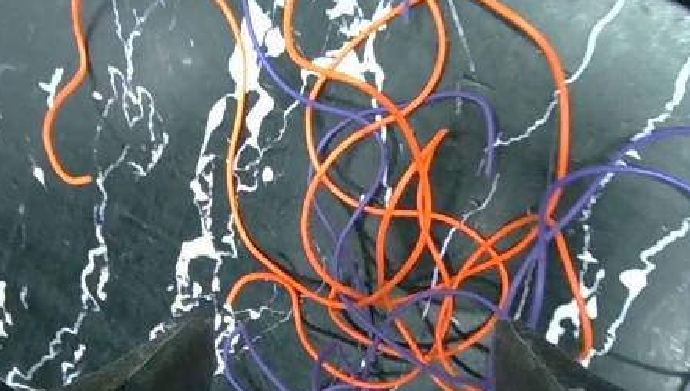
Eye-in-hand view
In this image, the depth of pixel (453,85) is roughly 209 mm.
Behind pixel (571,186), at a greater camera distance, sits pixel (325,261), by 33 mm.
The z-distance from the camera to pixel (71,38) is 254 mm.
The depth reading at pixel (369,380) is 234 mm.
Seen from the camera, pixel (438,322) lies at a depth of 217 mm.
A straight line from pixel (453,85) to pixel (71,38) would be 141 mm long.
